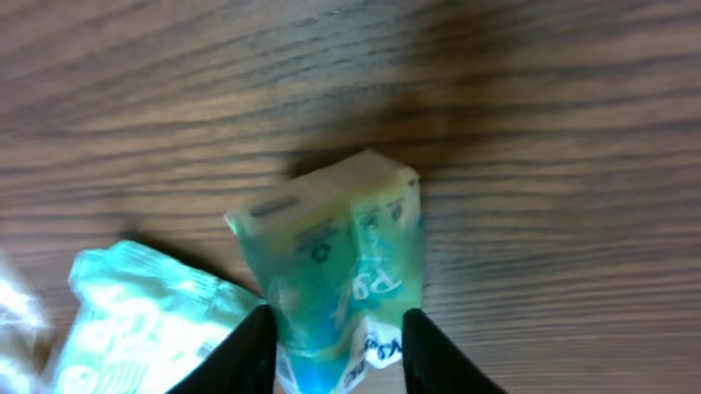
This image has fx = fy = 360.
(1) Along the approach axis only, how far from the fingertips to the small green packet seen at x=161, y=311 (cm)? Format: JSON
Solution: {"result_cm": 3.2}
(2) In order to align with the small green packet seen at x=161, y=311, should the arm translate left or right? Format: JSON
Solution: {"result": "left"}
